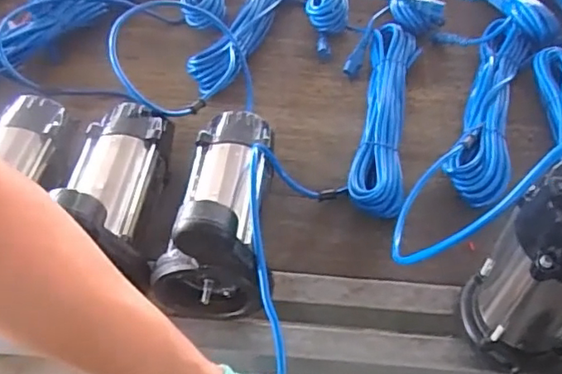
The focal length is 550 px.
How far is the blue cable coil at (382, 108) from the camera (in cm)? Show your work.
Edge pixels: (391, 23), (373, 216)
True size ≈ 27.4 cm
Apparent size = √((391 - 373)² + (216 - 23)²) = 194 px
Distance from the camera = focal length × true size / apparent size = 550 × 27.4 / 194 = 77.7 cm
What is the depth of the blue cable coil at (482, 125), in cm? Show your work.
Edge pixels: (520, 28), (468, 205)
True size ≈ 26.1 cm
Apparent size = √((520 - 468)² + (205 - 28)²) = 184 px
Distance from the camera = focal length × true size / apparent size = 550 × 26.1 / 184 = 78.0 cm
